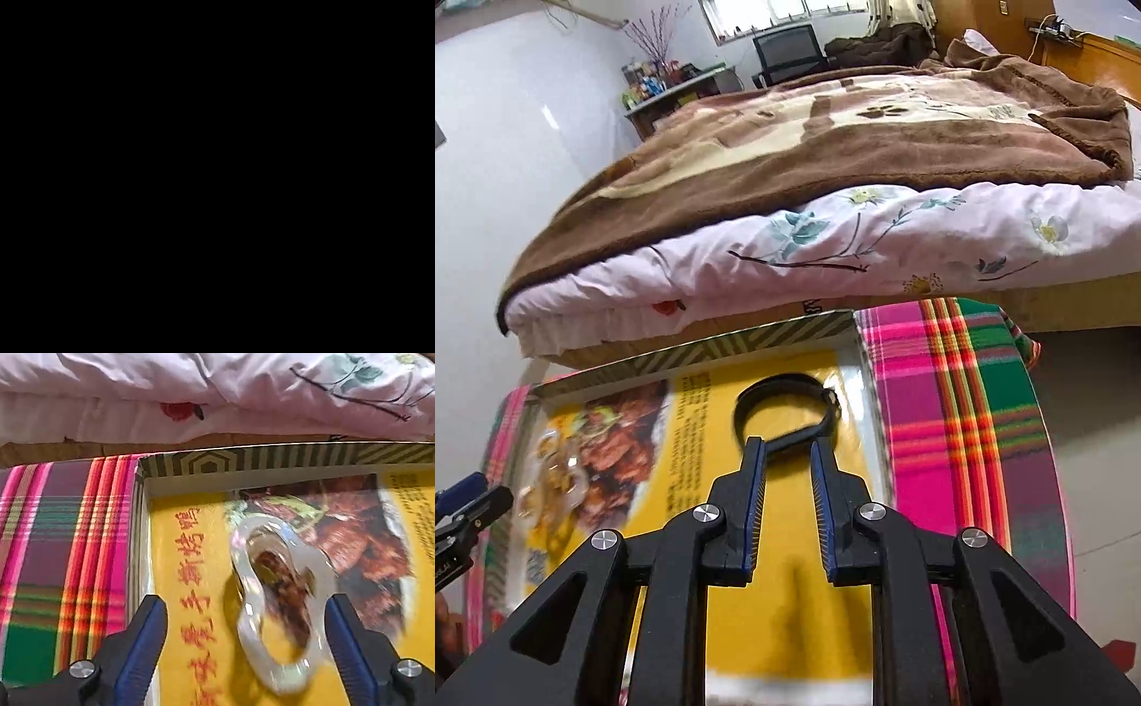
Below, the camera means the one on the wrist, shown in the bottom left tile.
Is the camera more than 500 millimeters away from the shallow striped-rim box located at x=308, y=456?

No

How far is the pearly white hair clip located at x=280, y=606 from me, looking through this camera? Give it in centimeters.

18.8

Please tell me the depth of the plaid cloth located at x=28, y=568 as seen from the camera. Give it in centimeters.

20.5

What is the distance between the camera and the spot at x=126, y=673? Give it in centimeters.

8.1

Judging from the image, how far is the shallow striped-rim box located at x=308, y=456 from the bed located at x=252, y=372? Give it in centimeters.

26.6

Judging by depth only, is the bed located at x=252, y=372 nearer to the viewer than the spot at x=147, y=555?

No

